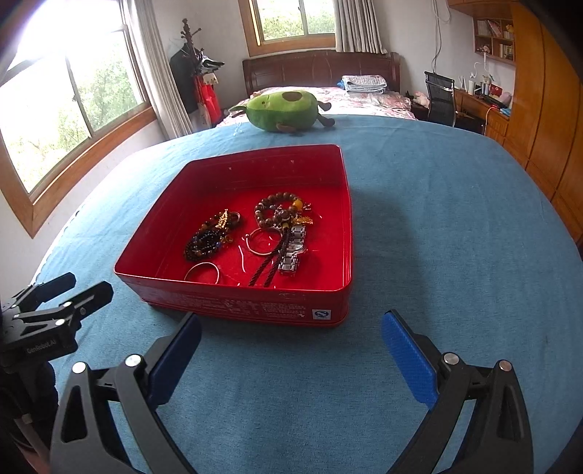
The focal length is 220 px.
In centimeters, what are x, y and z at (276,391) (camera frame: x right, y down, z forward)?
(-1.3, 12.4, 16.7)

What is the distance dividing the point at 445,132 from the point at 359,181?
41.1 centimetres

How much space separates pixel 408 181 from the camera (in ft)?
1.06

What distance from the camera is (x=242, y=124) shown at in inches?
24.39

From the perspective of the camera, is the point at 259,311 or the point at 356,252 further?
the point at 356,252

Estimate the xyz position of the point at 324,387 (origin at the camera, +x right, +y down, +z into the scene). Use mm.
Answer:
(28, 118, 164)

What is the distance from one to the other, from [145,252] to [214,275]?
0.10 metres

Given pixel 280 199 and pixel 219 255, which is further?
pixel 280 199

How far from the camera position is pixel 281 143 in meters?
0.47

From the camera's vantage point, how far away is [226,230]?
29.0cm

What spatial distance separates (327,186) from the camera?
13.28 inches

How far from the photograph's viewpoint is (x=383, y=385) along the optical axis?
0.15 metres

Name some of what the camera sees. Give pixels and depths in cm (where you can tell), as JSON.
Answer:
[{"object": "green avocado plush toy", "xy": [284, 109], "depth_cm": 45.8}, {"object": "black chair", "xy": [441, 98], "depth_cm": 139.4}, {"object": "large wood-framed window", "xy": [69, 109]}, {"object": "small bookshelf", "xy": [493, 31]}, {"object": "coat rack", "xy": [192, 69], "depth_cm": 155.0}, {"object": "bed", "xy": [328, 97], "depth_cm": 176.3}]

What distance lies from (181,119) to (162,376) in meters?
2.28

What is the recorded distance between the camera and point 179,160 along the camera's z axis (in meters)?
0.53

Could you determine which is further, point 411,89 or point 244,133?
point 411,89

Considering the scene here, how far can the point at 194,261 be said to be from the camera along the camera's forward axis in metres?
0.28

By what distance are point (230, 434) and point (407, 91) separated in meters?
3.08
